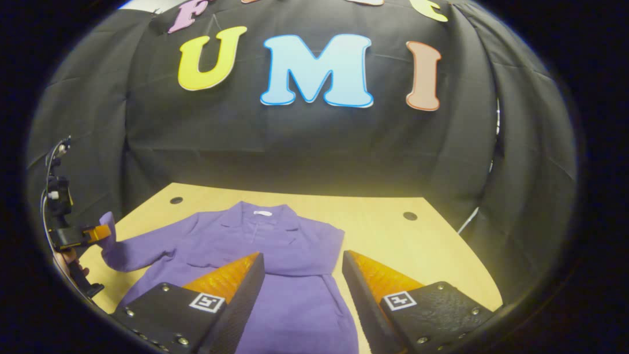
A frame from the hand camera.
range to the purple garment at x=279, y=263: 33.7 centimetres.
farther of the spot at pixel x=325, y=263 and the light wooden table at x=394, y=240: The light wooden table at x=394, y=240.
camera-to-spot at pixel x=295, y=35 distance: 43.6 centimetres.
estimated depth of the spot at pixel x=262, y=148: 59.9 centimetres.
